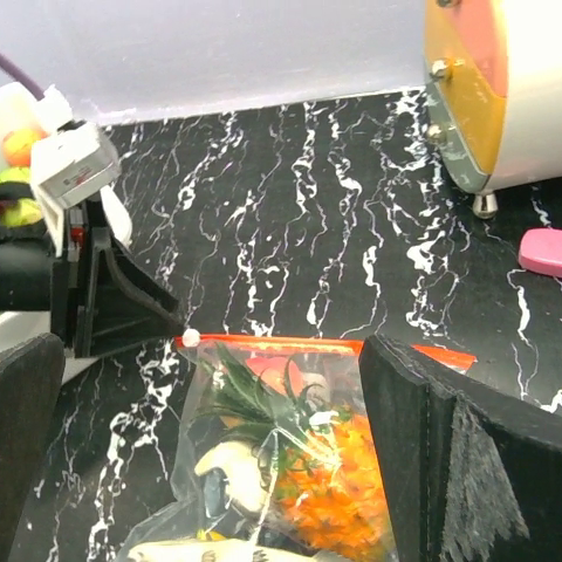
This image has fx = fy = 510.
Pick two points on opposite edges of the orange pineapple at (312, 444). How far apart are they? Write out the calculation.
Real span ≈ 8.2 cm
Edge pixels: (263, 481), (355, 412)
Span in pixels = √((355 − 263)² + (481 − 412)²) = 115 px
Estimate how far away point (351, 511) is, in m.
0.324
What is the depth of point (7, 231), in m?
0.326
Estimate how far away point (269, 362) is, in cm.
40.6
